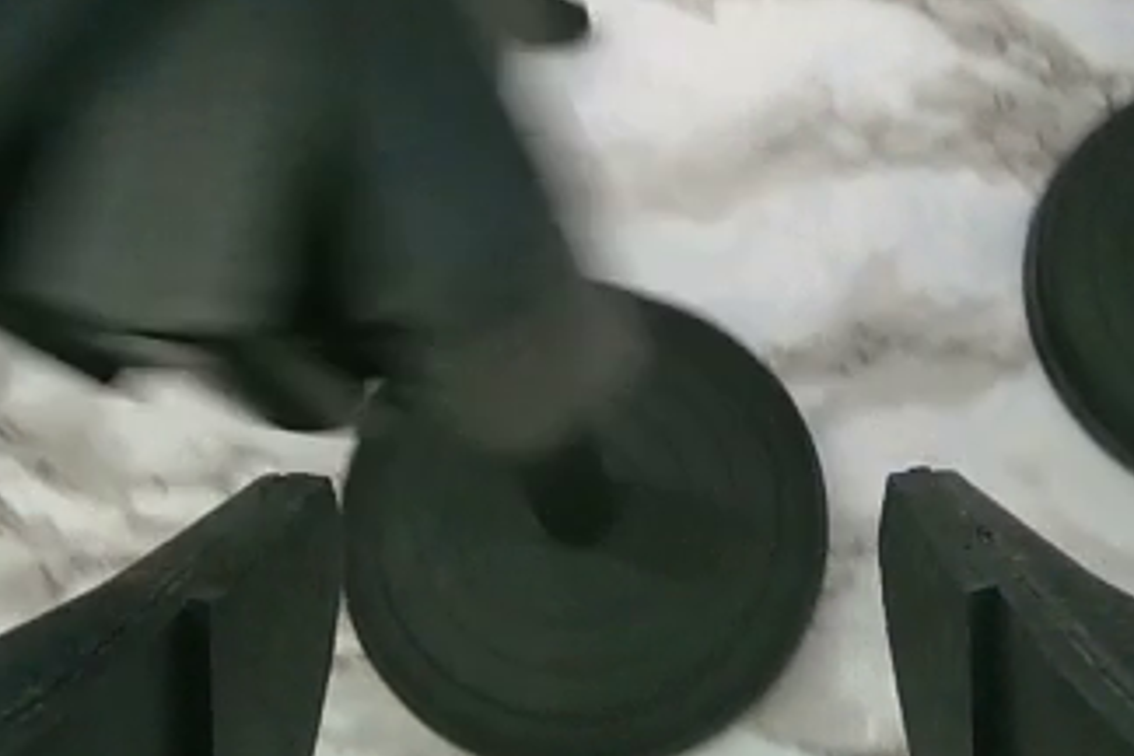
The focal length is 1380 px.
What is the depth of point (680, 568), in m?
0.30
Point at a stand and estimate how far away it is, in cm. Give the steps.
Pixel: (582, 607)
Edge pixels: (362, 637), (822, 467)
Size in pixels = sqrt((822 - 362)^2 + (637 - 467)^2) = 490 px
True size: about 10.7 cm
Distance from the camera = focal length * true size / size in pixels = 1380 * 10.7 / 490 = 30.1 cm
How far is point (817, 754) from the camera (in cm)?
29.6
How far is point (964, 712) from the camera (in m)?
0.11
